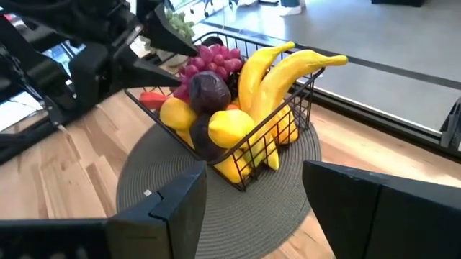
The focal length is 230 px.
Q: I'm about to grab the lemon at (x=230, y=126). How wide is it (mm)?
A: 51 mm.
